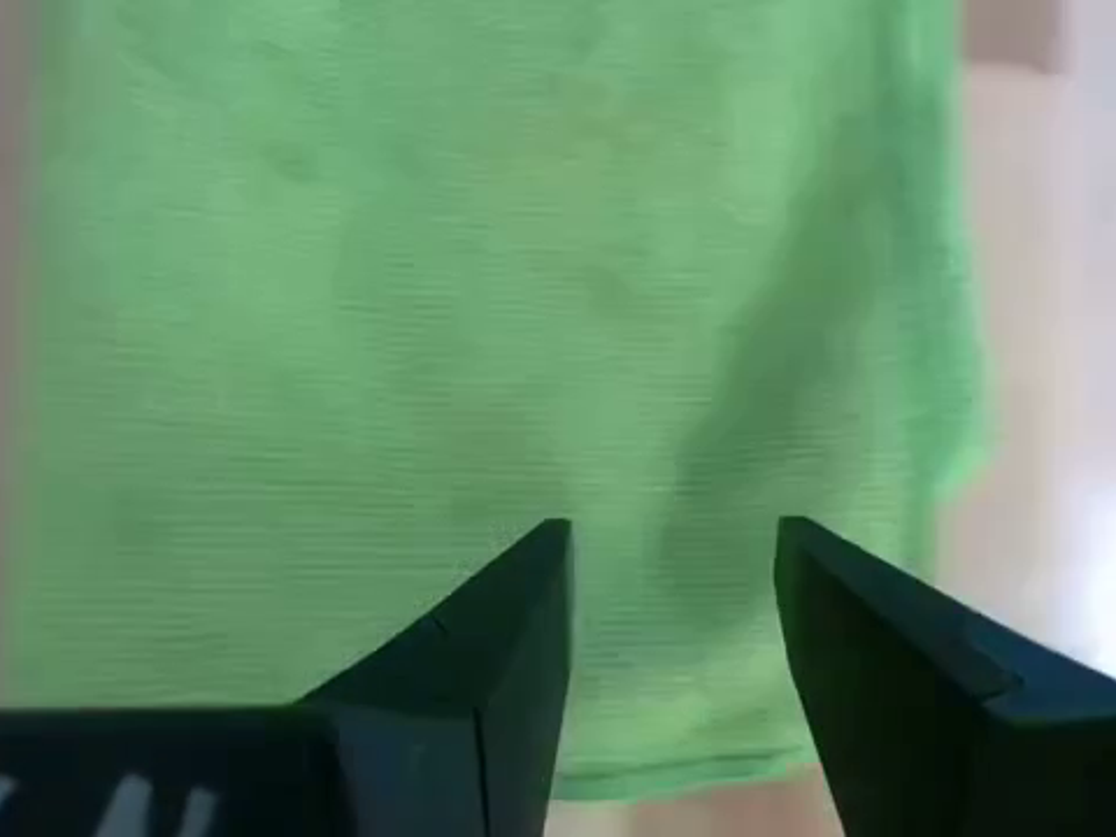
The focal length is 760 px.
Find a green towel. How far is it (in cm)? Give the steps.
Pixel: (498, 263)
Opposite edges: (22, 398), (977, 398)
Apparent span = 977 - 22 = 955 px
Actual span ~ 16.3 cm
Depth = focal length * actual span / apparent span = 760 * 16.3 / 955 = 13.0 cm
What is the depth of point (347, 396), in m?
0.121
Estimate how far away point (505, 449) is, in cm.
12.4
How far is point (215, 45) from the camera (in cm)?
11.8
